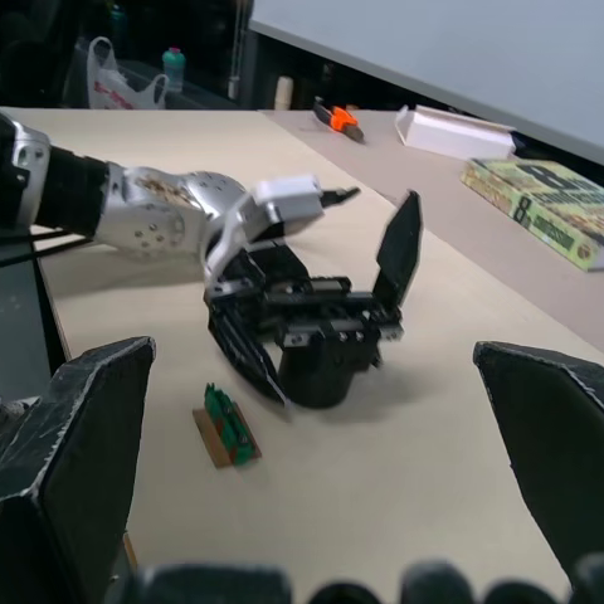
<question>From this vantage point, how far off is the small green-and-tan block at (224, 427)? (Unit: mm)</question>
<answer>Estimated at 265 mm.</answer>
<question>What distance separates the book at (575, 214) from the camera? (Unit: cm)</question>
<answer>About 57.5 cm.</answer>
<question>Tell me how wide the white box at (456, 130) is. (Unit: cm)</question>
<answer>About 7.1 cm.</answer>
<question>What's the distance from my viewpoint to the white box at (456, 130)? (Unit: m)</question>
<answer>0.775 m from the camera.</answer>
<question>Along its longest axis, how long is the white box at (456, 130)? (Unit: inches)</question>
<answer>That's around 7.6 in.</answer>
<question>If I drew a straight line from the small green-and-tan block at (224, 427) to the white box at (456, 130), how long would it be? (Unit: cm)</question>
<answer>Roughly 68.0 cm in a straight line.</answer>
